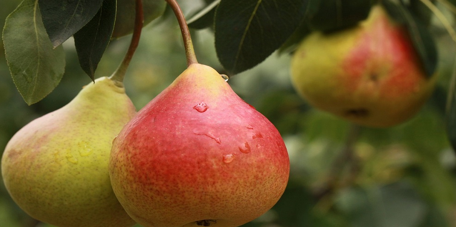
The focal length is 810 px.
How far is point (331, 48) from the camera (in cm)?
43.8
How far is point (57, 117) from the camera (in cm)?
34.1
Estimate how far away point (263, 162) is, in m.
0.305
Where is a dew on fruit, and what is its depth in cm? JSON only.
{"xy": [208, 135], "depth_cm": 30.1}
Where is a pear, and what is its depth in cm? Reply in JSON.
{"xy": [363, 72], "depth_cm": 43.2}
